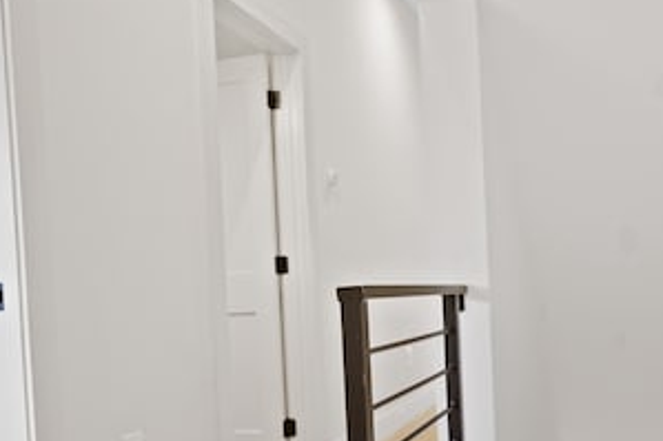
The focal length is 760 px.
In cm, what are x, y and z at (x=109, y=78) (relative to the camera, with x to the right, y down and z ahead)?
(-63, -40, 239)

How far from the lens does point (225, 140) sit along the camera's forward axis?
12.1 feet

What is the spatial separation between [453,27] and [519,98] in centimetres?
37

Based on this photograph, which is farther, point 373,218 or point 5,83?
point 373,218

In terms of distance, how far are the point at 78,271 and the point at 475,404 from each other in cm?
115

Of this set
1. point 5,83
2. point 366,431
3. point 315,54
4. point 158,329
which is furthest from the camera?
point 315,54

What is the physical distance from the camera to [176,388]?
250cm

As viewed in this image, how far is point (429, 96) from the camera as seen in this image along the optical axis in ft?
7.24

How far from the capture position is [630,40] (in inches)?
87.8

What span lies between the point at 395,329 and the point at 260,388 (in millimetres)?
1345

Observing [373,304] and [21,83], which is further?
[373,304]

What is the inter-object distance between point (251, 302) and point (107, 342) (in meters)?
1.35

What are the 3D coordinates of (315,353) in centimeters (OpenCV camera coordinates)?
(-7, 62, 352)

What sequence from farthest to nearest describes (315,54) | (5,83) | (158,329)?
(315,54), (158,329), (5,83)

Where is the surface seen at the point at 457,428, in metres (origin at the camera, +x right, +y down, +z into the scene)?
(0.35, 0.57, 2.01)

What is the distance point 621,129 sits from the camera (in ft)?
7.91

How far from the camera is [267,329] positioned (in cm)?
350

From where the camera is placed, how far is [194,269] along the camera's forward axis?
267cm

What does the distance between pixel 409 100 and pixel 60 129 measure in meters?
3.49

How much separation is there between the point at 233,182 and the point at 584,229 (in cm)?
167

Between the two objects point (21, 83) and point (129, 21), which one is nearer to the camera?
point (21, 83)

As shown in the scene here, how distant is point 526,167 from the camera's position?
259cm

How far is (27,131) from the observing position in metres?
2.03
